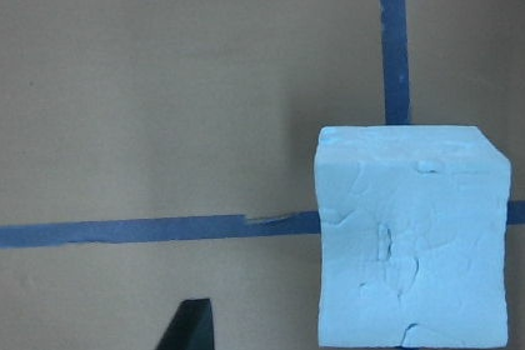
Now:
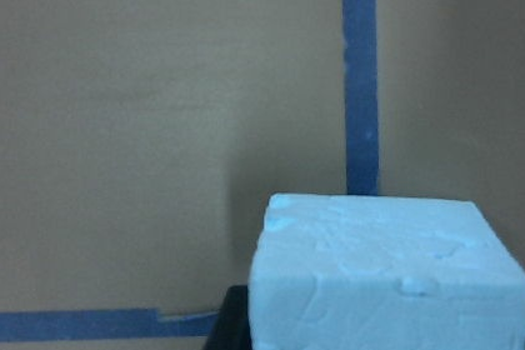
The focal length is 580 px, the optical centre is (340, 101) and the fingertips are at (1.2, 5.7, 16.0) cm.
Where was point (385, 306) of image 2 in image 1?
[407, 181]
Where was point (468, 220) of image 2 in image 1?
[469, 134]
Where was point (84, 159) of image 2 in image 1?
[187, 101]
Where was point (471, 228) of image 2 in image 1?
[471, 138]
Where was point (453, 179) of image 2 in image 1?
[468, 111]
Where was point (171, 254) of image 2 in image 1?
[253, 172]
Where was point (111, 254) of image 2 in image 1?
[208, 173]
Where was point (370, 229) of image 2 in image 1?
[396, 141]
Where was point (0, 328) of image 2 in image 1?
[126, 231]
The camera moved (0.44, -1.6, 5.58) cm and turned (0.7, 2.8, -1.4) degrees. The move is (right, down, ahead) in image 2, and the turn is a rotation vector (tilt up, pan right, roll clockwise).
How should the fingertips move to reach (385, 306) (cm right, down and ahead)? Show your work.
Match in image 1: (407, 181)
Lens distortion: small
With the camera's turn undone = (407, 181) rotated by (-0.7, -2.8, 1.4) degrees = (376, 189)
Disparity in y = 189 - 306 = -117 px
Pixels from centre = 189 - 101 = 88 px
Depth = (focal length * move down - pixels from centre * move ahead) / disparity = (580 * (-1.6) - 88 * 5.58) / (-117) = (-928 - 491.04) / (-117) = -1419.04 / (-117) = 12.1 cm
Right of the camera = (x - centre x) * depth / focal length = (385 - 340) * 12.1 / 580 = 0.9 cm
Down from the camera = (y - centre y) * depth / focal length = (306 - 101) * 12.1 / 580 = 4.3 cm
From the fingertips = (right, down, depth) - fingertips = (0.9, 4.3, 12.1) - (1.2, 5.7, 16.0) = (-0.3, -1.4, -3.9) cm
Would closing now pinch that exact spot? no
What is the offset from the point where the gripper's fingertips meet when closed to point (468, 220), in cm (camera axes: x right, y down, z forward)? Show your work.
Match in image 1: (469, 134)
Lens distortion: small
With the camera's turn undone = (469, 134) rotated by (-0.7, -2.8, 1.4) degrees = (439, 144)
Disparity in y = 144 - 220 = -76 px
Pixels from centre = 144 - 101 = 43 px
Depth = (focal length * move down - pixels from centre * move ahead) / disparity = (580 * (-1.6) - 43 * 5.58) / (-76) = (-928 - 239.94) / (-76) = -1167.94 / (-76) = 15.4 cm
Right of the camera = (x - centre x) * depth / focal length = (468 - 340) * 15.4 / 580 = 3.4 cm
Down from the camera = (y - centre y) * depth / focal length = (220 - 101) * 15.4 / 580 = 3.2 cm
From the fingertips = (right, down, depth) - fingertips = (3.4, 3.2, 15.4) - (1.2, 5.7, 16.0) = (2.2, -2.5, -0.6) cm
Would closing now pinch that exact spot? no
